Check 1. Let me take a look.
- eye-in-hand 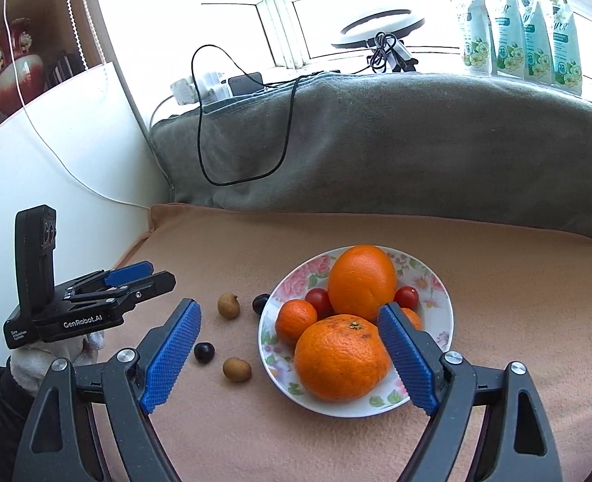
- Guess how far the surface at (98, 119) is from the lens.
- 34.2 cm
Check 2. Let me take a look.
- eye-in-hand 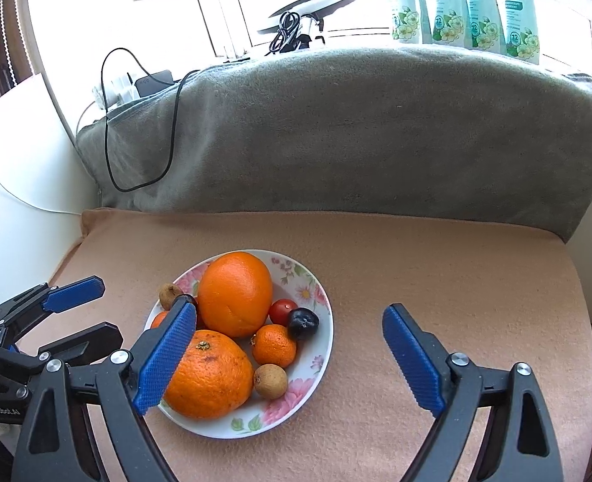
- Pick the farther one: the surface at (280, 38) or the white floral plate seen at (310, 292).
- The surface at (280, 38)
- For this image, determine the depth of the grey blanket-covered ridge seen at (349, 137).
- 21.4 cm
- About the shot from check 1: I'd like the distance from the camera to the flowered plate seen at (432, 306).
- 20.7 cm
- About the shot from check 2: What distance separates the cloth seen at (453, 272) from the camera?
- 21.4 cm
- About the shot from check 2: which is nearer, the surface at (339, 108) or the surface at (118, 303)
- The surface at (339, 108)
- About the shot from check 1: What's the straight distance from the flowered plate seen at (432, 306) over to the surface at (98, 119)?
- 59.7 cm
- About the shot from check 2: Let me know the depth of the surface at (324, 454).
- 13.6 cm
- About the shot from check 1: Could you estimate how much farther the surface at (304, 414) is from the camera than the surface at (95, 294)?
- 2.7 cm
